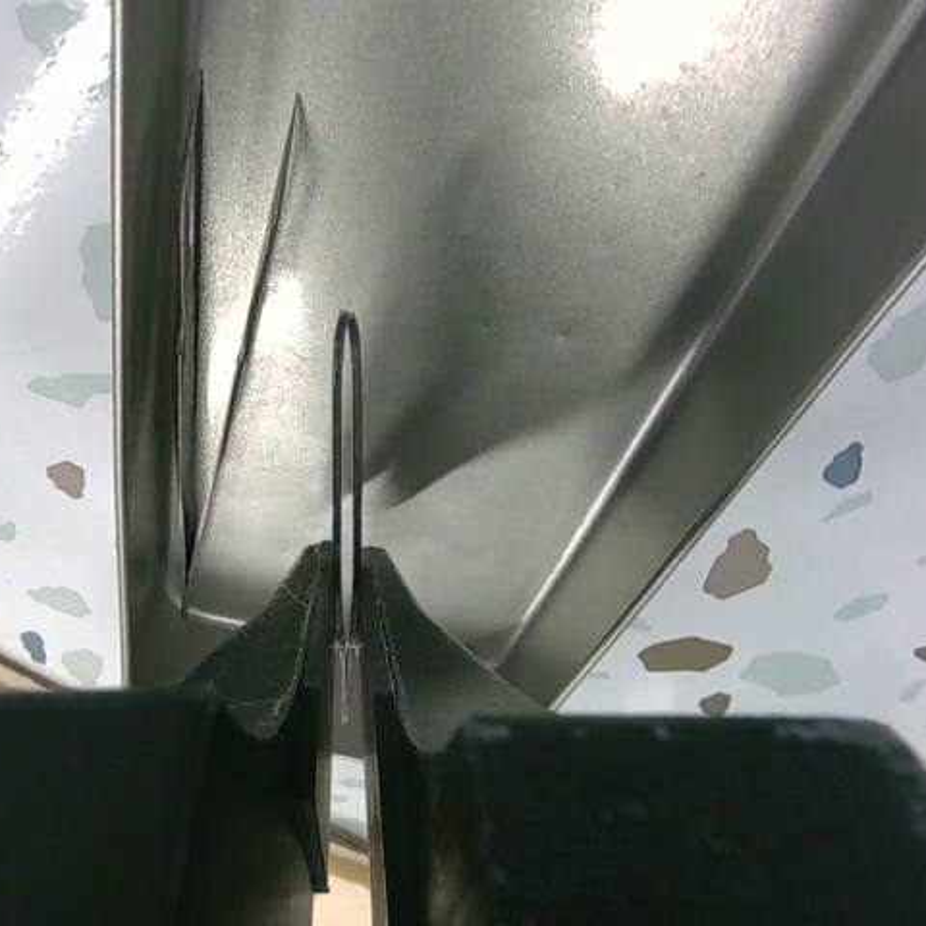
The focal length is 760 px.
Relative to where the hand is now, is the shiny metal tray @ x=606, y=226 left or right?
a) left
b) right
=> b
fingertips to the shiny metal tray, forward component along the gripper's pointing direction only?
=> 17 mm
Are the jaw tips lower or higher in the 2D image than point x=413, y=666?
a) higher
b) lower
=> a
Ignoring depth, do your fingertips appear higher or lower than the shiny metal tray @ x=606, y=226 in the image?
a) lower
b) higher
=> a
